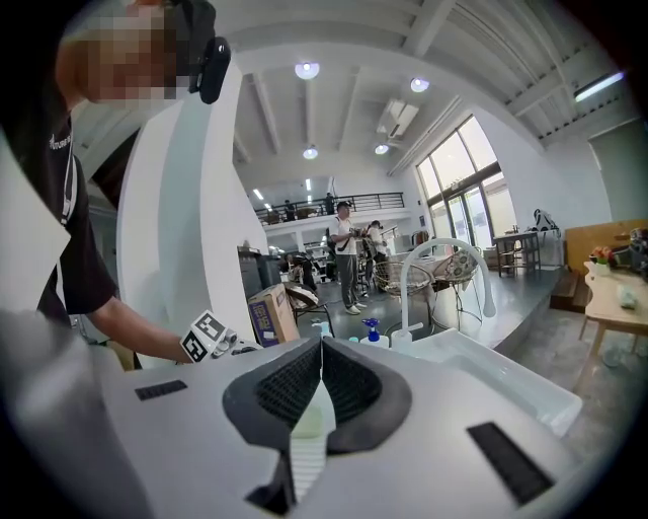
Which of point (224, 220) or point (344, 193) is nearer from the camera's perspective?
point (224, 220)

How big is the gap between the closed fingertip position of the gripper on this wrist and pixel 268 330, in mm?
887

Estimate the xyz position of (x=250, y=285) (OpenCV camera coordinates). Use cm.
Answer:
(-52.7, 17.1, 104.0)

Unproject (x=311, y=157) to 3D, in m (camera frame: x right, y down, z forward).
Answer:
(-0.414, -3.557, 4.635)

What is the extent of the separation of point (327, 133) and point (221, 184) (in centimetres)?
598.3

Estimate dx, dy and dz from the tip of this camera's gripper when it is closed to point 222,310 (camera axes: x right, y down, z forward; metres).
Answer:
(-0.322, 0.106, 0.326)

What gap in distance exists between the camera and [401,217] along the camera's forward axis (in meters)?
5.805

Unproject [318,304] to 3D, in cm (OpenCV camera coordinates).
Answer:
(-5.0, 42.2, 147.2)

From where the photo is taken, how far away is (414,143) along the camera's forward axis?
3.835 m

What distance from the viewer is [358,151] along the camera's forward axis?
215.83 inches

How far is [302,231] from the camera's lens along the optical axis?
5801 mm

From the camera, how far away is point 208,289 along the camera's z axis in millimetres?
385

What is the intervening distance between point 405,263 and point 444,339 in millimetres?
332

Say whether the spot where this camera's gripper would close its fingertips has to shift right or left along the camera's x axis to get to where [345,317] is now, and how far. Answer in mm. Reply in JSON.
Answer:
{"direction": "right", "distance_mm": 330}

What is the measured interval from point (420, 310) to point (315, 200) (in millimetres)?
5441

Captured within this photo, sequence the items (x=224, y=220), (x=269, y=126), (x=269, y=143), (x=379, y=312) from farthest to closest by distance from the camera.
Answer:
1. (x=269, y=143)
2. (x=269, y=126)
3. (x=379, y=312)
4. (x=224, y=220)

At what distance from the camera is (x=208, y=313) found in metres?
0.269

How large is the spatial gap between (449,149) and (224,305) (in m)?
6.328

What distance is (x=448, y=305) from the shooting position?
1708 millimetres

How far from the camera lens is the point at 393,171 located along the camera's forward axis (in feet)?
18.100

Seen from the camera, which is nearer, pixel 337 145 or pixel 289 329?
pixel 289 329

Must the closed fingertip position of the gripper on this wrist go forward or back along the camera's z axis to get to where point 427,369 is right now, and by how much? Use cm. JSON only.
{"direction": "back", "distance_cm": 4.7}

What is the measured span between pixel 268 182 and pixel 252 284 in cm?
553.8

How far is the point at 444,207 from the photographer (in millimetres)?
4216

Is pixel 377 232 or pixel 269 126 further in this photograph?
pixel 269 126

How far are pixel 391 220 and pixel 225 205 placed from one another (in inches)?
256.63

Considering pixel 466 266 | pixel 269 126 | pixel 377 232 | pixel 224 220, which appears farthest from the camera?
pixel 269 126
